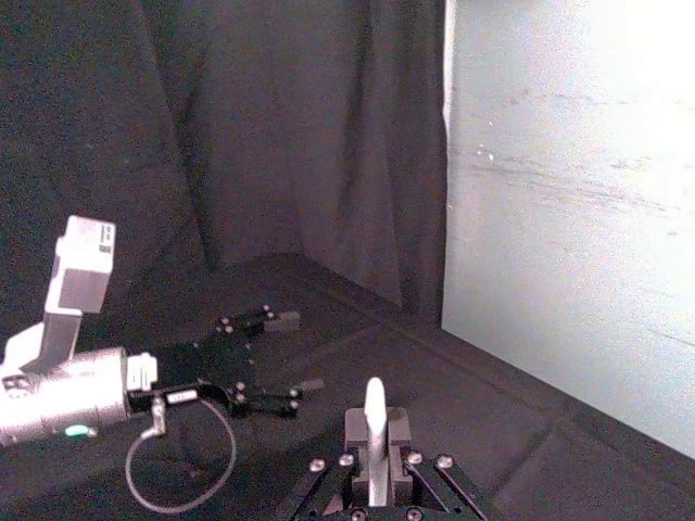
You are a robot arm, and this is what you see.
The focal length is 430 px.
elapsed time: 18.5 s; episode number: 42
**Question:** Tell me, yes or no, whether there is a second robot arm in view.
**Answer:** Yes, another robot arm is visible on the left.

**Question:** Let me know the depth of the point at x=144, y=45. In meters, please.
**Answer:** 0.627m.

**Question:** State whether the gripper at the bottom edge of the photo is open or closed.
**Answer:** Closed around an object

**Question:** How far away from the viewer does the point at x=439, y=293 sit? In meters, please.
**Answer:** 0.976m.

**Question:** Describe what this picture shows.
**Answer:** A gripper holds a slim, pale, round-tipped object upright over a black cloth surface, with another robot arm on the left, dark curtains behind and a pale panel on the right.

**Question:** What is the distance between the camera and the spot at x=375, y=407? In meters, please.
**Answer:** 0.151m.

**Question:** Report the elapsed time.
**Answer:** 18.5 s

